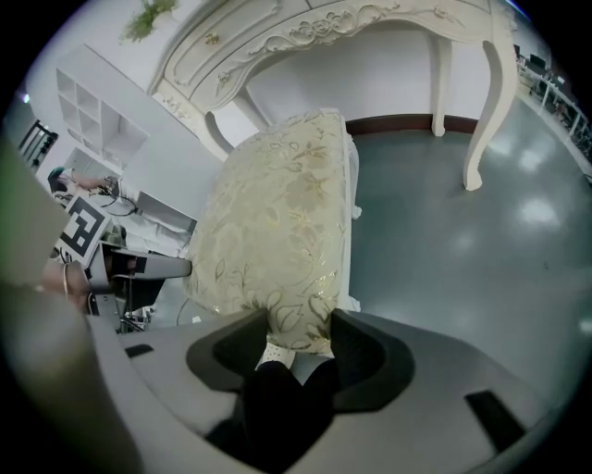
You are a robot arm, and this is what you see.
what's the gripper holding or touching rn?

looks like the edge of the padded seat

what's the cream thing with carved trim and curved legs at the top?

an ornate table or desk

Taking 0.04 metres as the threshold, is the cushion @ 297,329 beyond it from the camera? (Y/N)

Y

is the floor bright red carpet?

no, it's a shiny grey-green hard floor

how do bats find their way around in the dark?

Many bats use echolocation, making high-pitched calls and listening for the echoes.

